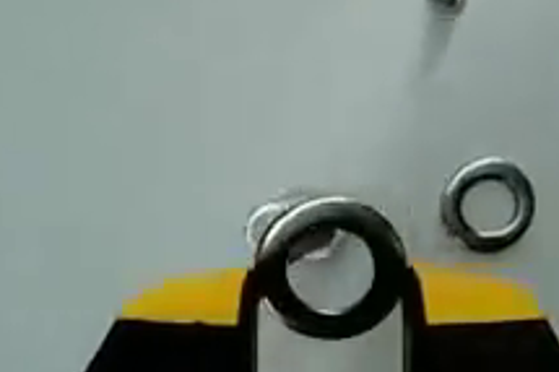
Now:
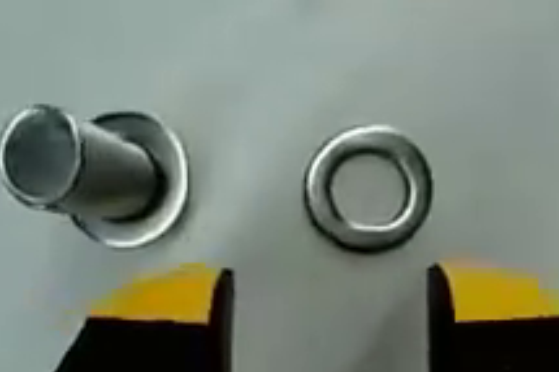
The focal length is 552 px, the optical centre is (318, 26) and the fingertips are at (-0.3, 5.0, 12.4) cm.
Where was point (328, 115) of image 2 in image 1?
[453, 153]
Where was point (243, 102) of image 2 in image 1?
[386, 156]
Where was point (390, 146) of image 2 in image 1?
[500, 171]
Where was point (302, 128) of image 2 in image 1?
[436, 167]
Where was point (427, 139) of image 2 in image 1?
[527, 161]
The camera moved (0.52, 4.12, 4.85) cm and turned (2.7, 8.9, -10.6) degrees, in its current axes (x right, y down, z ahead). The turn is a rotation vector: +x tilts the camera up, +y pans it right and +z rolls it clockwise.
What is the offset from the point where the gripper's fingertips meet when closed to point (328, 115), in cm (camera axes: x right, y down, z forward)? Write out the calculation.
Match in image 1: (453, 153)
Lens distortion: too large to triangulate
Estimated depth: about 16.0 cm
Right of the camera = (x - centre x) * depth / focal length = (328 - 318) * 16.0 / 552 = 0.3 cm
Down from the camera = (y - centre y) * depth / focal length = (115 - 26) * 16.0 / 552 = 2.6 cm
From the fingertips = (right, down, depth) - fingertips = (0.3, 2.6, 16.0) - (-0.3, 5.0, 12.4) = (0.6, -2.4, 3.6) cm
If I closed now, would that point be between the fingertips? no
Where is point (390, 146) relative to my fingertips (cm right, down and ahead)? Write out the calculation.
Match in image 1: (500, 171)
Lens distortion: too large to triangulate
Estimated depth: about 15.7 cm
Right of the camera = (x - centre x) * depth / focal length = (390 - 318) * 15.7 / 552 = 2.0 cm
Down from the camera = (y - centre y) * depth / focal length = (146 - 26) * 15.7 / 552 = 3.4 cm
From the fingertips = (right, down, depth) - fingertips = (2.0, 3.4, 15.7) - (-0.3, 5.0, 12.4) = (2.3, -1.6, 3.3) cm
If I closed now, would that point be between the fingertips? no
